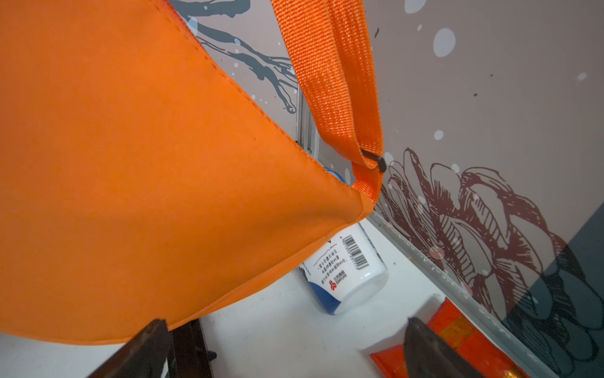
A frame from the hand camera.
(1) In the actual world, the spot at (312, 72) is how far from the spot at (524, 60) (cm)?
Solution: About 17.9 centimetres.
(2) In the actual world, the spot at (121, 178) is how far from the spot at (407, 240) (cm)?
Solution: About 36.6 centimetres.
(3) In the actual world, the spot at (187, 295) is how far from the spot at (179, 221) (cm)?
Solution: About 5.4 centimetres.
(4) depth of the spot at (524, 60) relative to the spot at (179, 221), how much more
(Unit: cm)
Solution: About 8.5 centimetres.
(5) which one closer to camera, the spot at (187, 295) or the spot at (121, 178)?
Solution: The spot at (121, 178).
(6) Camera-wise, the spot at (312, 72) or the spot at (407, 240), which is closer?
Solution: The spot at (312, 72).
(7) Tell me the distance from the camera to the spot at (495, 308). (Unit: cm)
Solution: About 27.4 centimetres.
